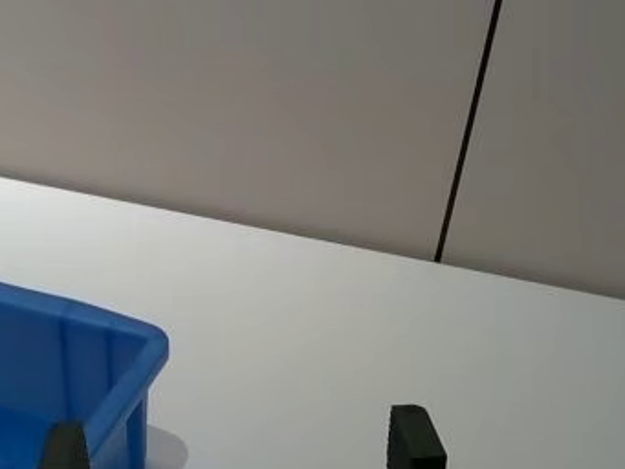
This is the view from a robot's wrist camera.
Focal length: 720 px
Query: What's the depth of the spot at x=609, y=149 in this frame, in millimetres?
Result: Close to 480 millimetres.
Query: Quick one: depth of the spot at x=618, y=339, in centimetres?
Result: Estimated at 47.3 centimetres.
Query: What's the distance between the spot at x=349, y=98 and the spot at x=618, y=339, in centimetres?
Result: Close to 23.0 centimetres.
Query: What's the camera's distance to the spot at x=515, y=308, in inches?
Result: Maybe 19.2 inches.
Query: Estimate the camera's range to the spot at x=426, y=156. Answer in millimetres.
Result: The depth is 507 millimetres.
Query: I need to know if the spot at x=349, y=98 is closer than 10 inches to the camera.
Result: No
